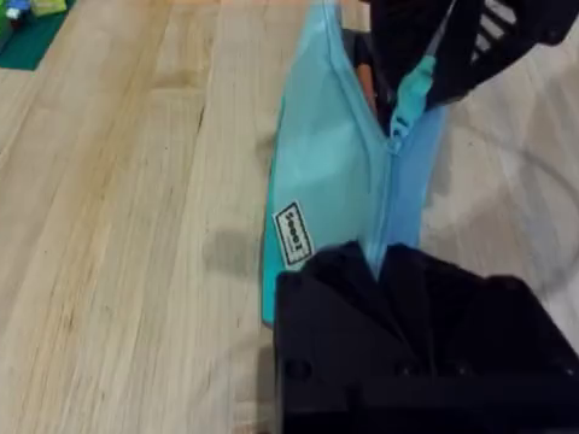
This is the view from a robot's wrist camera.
**The bag near (326, 181) and point (550, 221): which one is nearer to the camera? Answer in JSON.**
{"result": "bag near (326, 181)"}

**Point (40, 159) and point (196, 361): which one is nearer to the camera? Answer in JSON.**
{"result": "point (196, 361)"}

**Point (545, 254) and point (366, 314): which one is nearer to the camera? Answer in JSON.**
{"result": "point (366, 314)"}

**Point (186, 377) and point (556, 233): which one is nearer to the camera? Answer in JSON.**
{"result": "point (186, 377)"}

**Distance from point (545, 254) to the bag near (326, 181) (cm)? Answer in JSON.**
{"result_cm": 16.6}

**how far between point (40, 159) and point (550, 221)
I need it in cm. Answer in JSON.**
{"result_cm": 36.2}

